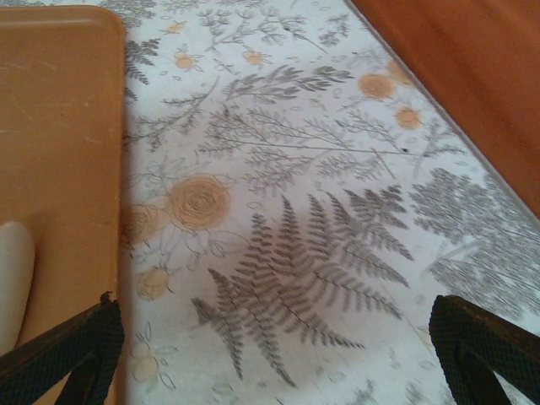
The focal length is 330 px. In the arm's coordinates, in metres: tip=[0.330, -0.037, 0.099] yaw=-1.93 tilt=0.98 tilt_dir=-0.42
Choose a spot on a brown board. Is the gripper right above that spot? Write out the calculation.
Brown board: pixel (61, 52)
Going straight down, the gripper lands at: (264, 348)
Offset right in the image ≈ -0.161 m
Offset up in the image ≈ 0.215 m
Image right, in the arm's axes = (cos(yaw), sin(yaw)) = (cos(-1.93), sin(-1.93)) = (-0.352, -0.936)
Image up, in the arm's axes = (-sin(yaw), cos(yaw)) = (0.936, -0.352)
Move = offset right × image right + offset up × image up = -0.161 × (-0.352, -0.936) + 0.215 × (0.936, -0.352) = (0.258, 0.075) m
Target = tip + move = (0.330, -0.037) + (0.258, 0.075) = (0.588, 0.038) m
Distance to move = √(0.258² + 0.075²) = 0.269 m
Lined up (within 0.02 m)? 0.269 ≥ 0.02, so no
